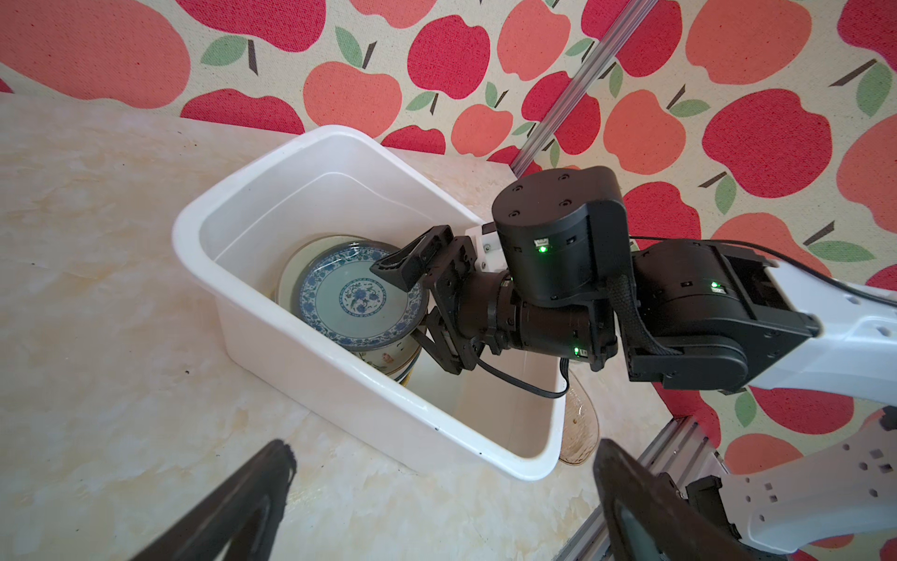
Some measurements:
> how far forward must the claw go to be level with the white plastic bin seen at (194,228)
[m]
0.140
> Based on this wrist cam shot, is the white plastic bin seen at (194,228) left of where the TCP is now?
yes
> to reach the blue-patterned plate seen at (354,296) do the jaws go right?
no
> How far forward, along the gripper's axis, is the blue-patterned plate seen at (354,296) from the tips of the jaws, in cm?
27.3
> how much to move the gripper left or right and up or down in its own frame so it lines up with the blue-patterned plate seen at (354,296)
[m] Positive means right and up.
-0.103, -0.108
